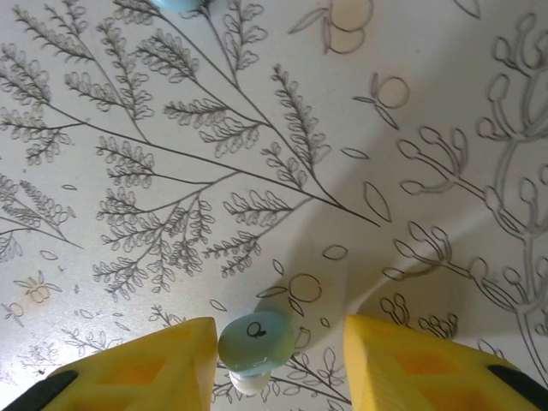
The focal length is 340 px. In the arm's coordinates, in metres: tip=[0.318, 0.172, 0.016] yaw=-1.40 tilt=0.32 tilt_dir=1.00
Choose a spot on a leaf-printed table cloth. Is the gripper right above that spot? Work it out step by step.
Leaf-printed table cloth: pixel (317, 162)
Where the gripper would land: (280, 332)
Offset right in the picture ≈ 0.010 m
Offset up in the picture ≈ 0.047 m
Picture right, in the arm's axes = (cos(yaw), sin(yaw)) = (cos(-1.40), sin(-1.40)) = (0.170, -0.985)
Picture up, in the arm's axes = (-sin(yaw), cos(yaw)) = (0.985, 0.170)
Move = offset right · picture right + offset up · picture up = 0.010 · (0.170, -0.985) + 0.047 · (0.985, 0.170) = (0.048, -0.002) m
Goal = tip + move = (0.318, 0.172) + (0.048, -0.002) = (0.366, 0.170) m
Length of the move = √(0.048² + (-0.002)²) = 0.048 m
Lined up (within 0.02 m)? 0.048 ≥ 0.02, so no
